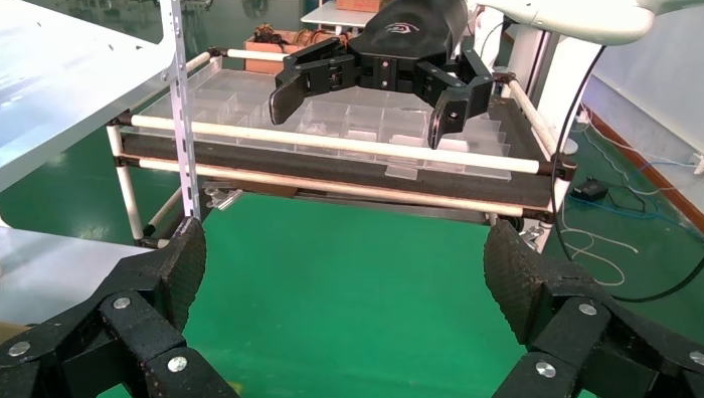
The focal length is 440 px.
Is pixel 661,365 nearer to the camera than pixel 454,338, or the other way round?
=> pixel 661,365
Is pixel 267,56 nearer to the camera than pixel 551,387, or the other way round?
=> pixel 551,387
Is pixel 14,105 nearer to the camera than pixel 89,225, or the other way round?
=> pixel 14,105
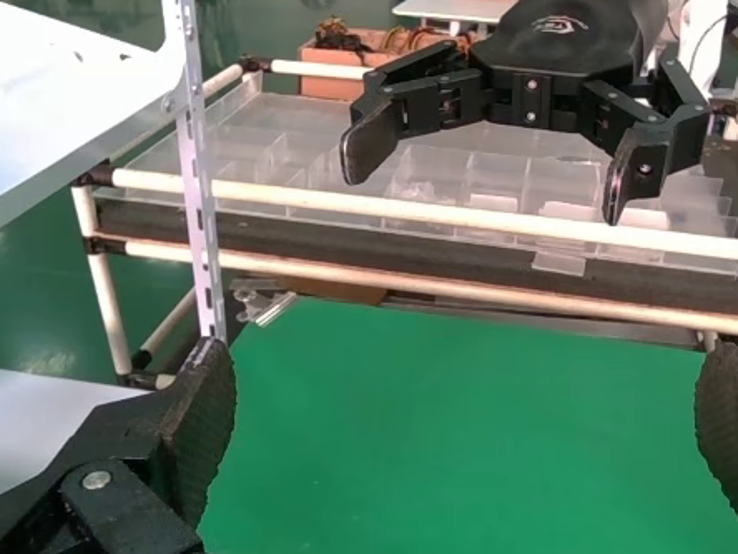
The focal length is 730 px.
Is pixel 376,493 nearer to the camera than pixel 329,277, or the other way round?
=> pixel 376,493
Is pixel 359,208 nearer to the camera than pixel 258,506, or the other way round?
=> pixel 258,506
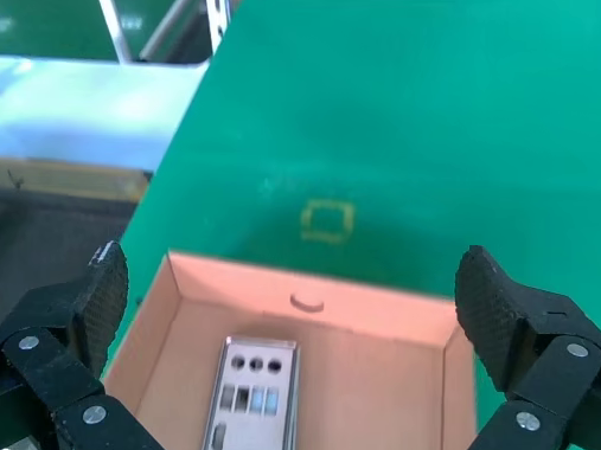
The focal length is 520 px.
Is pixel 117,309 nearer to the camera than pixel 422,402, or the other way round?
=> pixel 117,309
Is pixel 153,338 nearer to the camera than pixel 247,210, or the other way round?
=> pixel 153,338
